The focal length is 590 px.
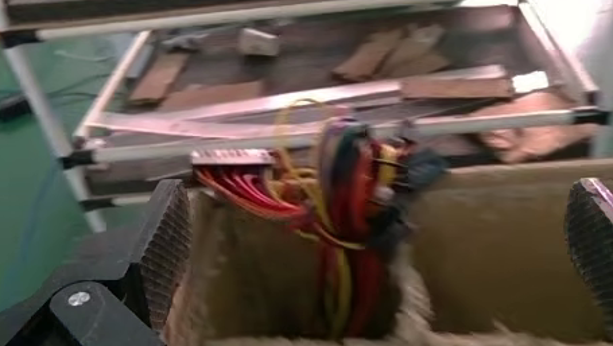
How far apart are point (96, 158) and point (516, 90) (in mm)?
928

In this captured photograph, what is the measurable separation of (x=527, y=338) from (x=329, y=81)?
4.090 ft

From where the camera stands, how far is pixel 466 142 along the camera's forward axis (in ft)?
3.897

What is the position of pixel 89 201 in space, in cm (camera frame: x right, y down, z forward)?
(-47.9, 6.2, 133.1)

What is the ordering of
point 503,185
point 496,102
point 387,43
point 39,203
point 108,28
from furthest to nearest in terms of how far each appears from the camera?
point 39,203 > point 387,43 > point 496,102 > point 108,28 > point 503,185

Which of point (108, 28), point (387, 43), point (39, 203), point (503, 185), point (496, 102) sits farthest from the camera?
point (39, 203)

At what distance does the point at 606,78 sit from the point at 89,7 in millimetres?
940

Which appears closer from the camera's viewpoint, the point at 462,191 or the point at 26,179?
the point at 462,191

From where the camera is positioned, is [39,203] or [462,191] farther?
[39,203]

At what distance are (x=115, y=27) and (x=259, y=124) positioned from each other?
405 mm

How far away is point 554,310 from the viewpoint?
33.1 cm

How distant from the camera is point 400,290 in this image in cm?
27.0

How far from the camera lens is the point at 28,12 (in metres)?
1.030

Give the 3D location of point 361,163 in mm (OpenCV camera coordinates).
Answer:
(25, -4, 261)

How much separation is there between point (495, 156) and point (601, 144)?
0.209 meters

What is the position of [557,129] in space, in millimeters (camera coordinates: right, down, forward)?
(510, -88, 1167)

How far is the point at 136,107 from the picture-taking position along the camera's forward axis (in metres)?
1.491

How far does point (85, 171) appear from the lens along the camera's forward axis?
1.324 meters

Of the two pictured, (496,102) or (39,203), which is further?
(39,203)

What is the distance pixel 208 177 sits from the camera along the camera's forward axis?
301 millimetres

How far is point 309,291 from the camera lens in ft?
1.077

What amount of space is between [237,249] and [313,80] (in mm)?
1188

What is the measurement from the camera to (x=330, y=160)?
263 mm
